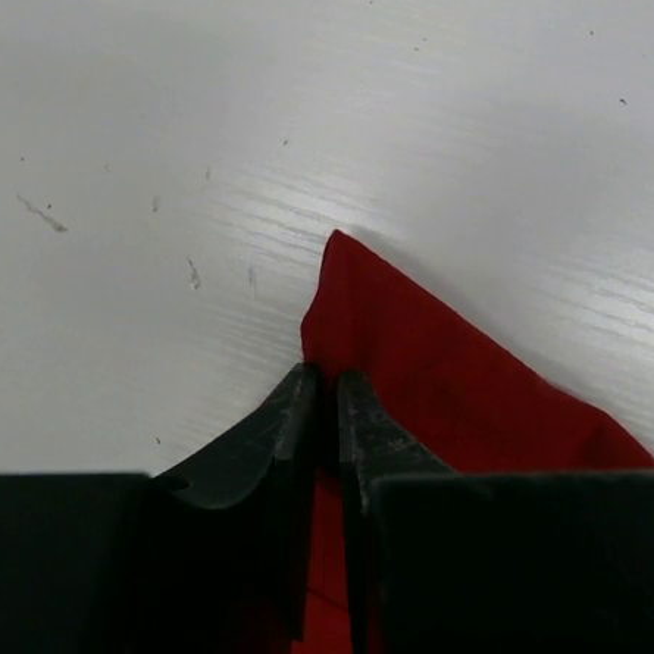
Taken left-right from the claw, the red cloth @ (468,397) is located 4.1 cm right.
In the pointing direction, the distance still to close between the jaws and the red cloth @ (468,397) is 0.7 cm.
